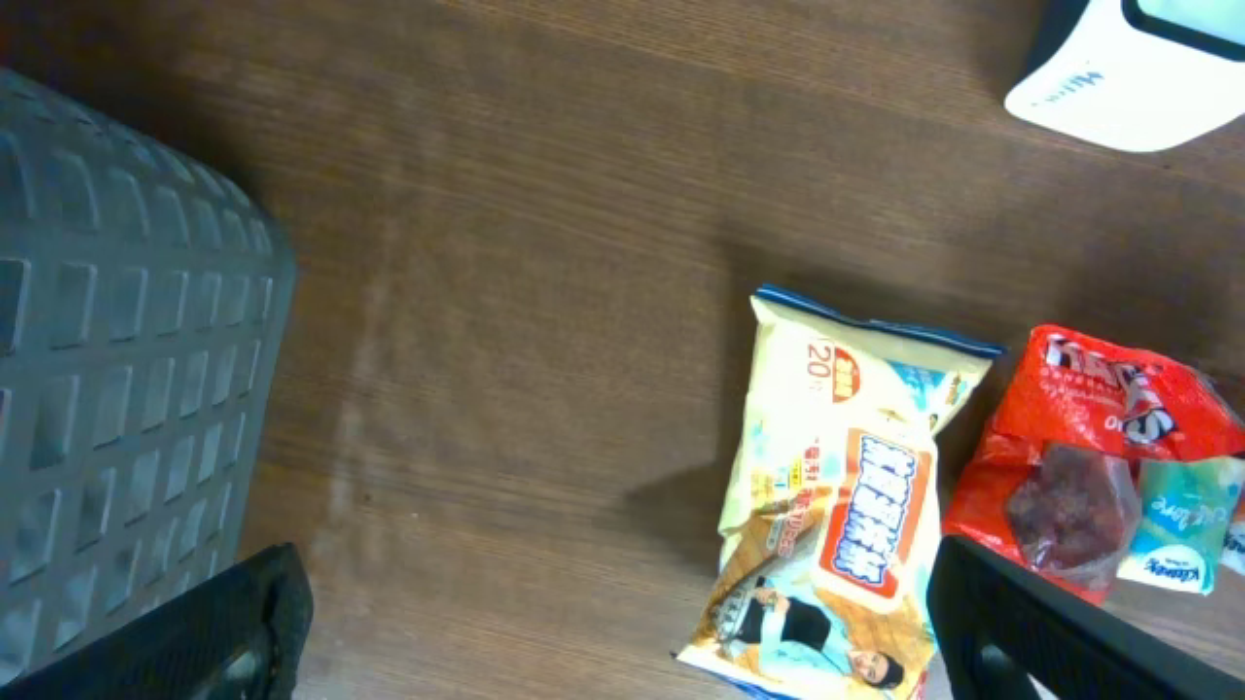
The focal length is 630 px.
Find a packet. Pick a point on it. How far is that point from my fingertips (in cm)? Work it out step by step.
Where the fingertips would meet: pixel (618, 574), depth ≈ 9.5 cm
Packet: pixel (814, 630), depth ≈ 31.2 cm
Ahead = object depth - fingertip depth = 31.2 - 9.5 = 21.7 cm
Right of the fingertips ≈ 9.5 cm
Down from the fingertips ≈ 10.5 cm
Total distance = √(ahead² + right² + down²) = √(21.7² + 9.5² + 10.5²) = 25.9 cm
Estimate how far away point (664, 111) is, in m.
0.34
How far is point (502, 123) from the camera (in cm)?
34.5
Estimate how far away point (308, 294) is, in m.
0.35
